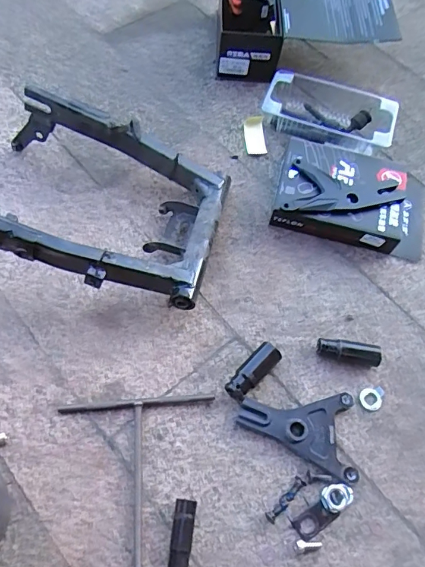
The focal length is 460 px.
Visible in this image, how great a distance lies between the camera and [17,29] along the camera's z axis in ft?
2.600

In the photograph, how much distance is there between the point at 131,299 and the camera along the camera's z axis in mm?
600

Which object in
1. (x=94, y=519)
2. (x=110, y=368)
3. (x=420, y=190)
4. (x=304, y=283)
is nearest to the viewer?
(x=94, y=519)

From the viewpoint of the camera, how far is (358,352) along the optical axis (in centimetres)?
57.3

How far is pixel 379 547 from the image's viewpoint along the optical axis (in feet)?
1.636

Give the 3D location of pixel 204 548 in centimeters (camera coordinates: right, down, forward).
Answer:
(-0.9, 27.4, 48.5)

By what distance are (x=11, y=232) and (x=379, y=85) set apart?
0.664 m

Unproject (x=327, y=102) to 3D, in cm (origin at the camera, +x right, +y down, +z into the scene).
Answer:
(18.9, -29.7, 75.8)

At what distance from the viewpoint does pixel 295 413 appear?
1.772 feet

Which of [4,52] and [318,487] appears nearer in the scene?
[318,487]

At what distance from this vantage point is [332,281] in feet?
2.091

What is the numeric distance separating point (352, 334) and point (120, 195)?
0.374 metres

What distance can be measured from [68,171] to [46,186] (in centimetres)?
4.0

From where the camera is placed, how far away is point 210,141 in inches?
28.71

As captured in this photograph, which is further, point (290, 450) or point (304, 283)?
point (304, 283)

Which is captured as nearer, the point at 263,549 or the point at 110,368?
the point at 263,549

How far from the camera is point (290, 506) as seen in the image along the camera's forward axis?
505 millimetres

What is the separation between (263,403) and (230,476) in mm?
88

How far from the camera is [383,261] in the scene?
25.83 inches

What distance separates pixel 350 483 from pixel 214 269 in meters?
0.303

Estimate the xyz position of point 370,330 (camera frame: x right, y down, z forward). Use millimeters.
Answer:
(205, 61, 609)

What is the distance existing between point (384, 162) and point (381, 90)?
20.2cm

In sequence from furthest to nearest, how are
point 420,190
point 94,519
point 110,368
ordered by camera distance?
point 420,190, point 110,368, point 94,519
